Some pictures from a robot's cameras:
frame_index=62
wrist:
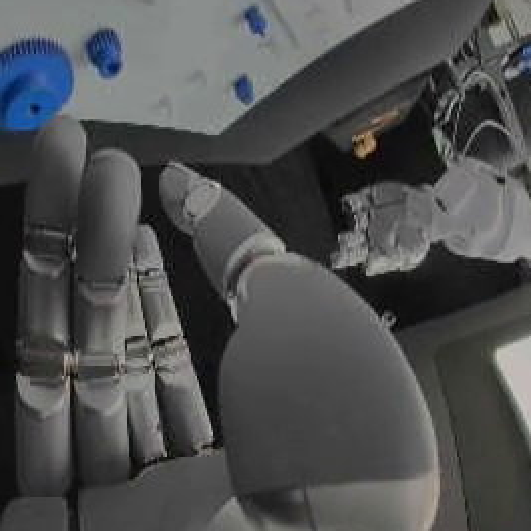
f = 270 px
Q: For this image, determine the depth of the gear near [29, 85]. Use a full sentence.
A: Measured from the camera, the gear near [29, 85] is 10.1 cm away.
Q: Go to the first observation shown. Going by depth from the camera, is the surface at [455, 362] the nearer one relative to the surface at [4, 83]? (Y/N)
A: N
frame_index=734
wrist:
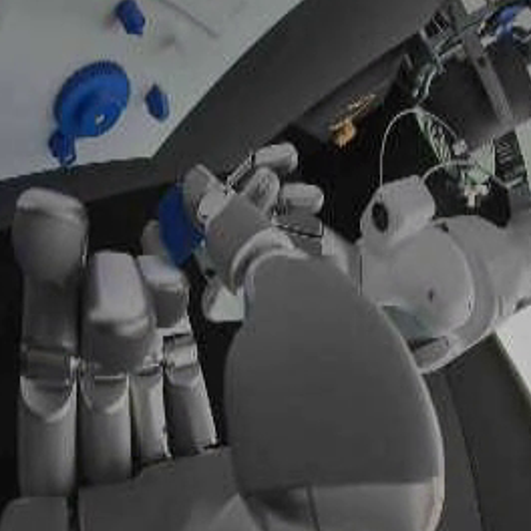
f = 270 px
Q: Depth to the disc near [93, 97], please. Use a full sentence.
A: In camera coordinates, the disc near [93, 97] has a depth of 15.1 cm.
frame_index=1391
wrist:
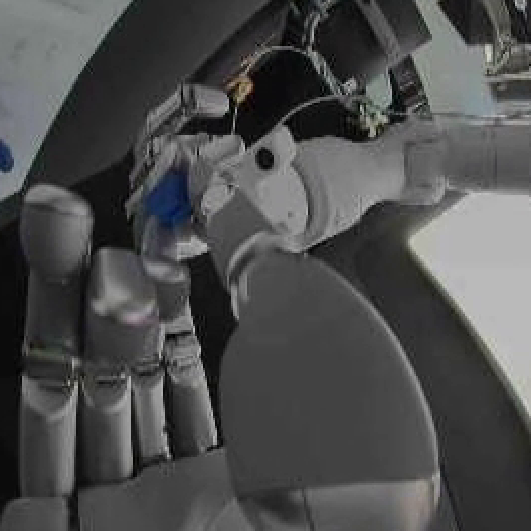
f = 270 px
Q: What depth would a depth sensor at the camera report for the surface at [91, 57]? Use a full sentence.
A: From the lens, the surface at [91, 57] is about 21.7 cm away.
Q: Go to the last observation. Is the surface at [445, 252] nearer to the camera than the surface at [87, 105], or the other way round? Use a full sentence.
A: Of the surface at [87, 105] and the surface at [445, 252], the camera is closer to the surface at [87, 105].
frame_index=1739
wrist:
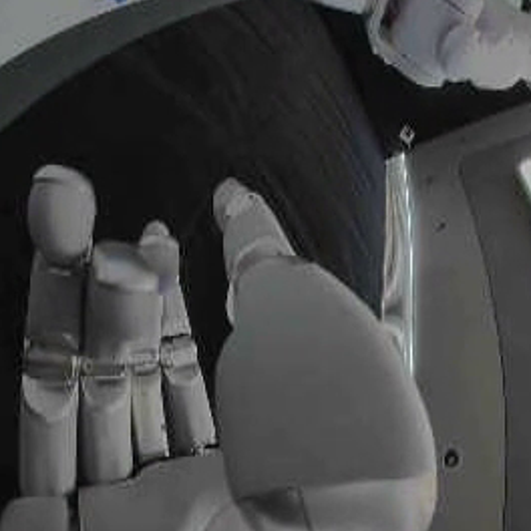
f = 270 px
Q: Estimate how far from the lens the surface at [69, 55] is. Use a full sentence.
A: The range from the camera to the surface at [69, 55] is 21.1 cm.
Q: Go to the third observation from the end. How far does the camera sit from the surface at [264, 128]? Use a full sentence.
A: Measured from the camera, the surface at [264, 128] is 56.7 cm away.
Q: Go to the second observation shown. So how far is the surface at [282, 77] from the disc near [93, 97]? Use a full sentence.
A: In the real scene, the surface at [282, 77] and the disc near [93, 97] are separated by 30.8 cm, point to point.
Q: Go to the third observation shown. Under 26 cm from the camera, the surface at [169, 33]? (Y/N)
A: N
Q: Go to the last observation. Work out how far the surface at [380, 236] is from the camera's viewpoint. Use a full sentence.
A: The z-distance from the camera to the surface at [380, 236] is 198.8 cm.
